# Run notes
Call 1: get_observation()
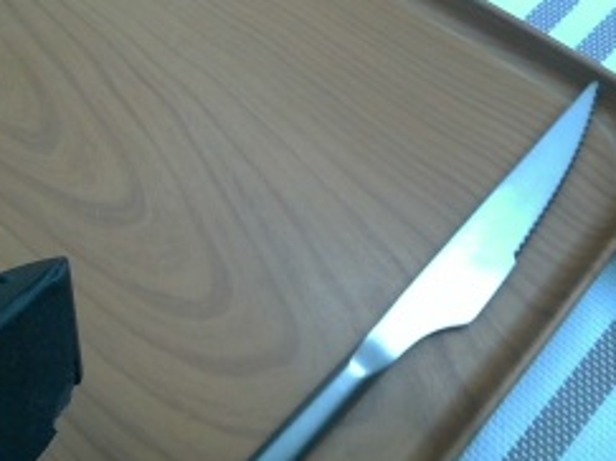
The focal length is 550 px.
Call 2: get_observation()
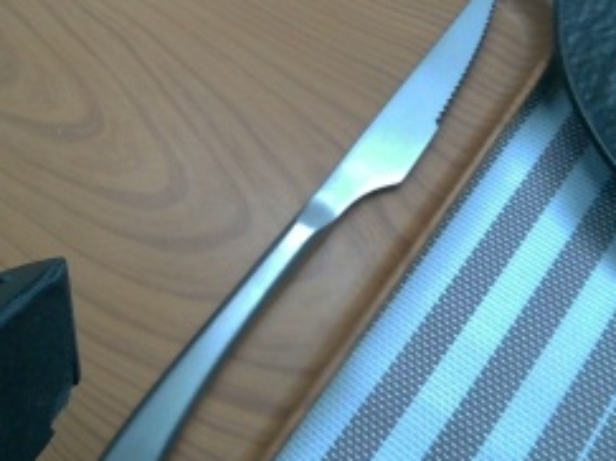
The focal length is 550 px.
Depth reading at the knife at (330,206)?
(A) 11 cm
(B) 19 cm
(B)
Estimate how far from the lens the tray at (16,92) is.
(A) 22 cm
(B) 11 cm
(A)
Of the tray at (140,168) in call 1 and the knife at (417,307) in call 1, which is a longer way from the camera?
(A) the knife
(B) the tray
(B)
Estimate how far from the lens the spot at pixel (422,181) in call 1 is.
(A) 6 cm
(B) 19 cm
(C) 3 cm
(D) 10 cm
(B)
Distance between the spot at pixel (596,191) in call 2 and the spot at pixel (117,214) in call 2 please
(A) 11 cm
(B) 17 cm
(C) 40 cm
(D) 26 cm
(B)
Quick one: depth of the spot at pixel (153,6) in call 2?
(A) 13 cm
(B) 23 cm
(B)
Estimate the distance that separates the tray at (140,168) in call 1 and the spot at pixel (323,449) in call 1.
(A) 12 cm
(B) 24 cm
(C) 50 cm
(A)
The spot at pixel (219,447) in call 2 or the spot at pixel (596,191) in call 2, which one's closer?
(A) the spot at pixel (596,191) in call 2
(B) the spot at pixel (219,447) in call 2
(B)
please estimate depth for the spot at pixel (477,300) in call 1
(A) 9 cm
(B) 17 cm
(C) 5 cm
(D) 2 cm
(B)
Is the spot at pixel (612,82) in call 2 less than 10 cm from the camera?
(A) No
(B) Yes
(A)
